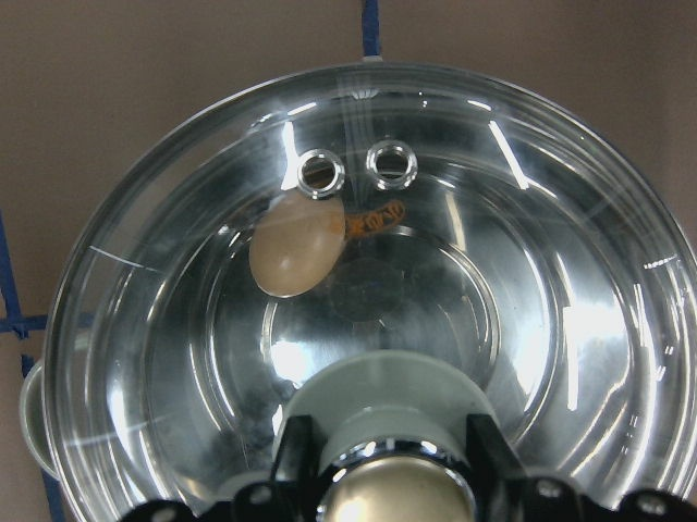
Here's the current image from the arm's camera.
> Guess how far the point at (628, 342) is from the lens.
21.1 cm
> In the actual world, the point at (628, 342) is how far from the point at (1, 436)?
38.4 cm
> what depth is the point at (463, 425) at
15.1 cm
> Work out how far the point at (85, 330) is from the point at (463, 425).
13.7 cm
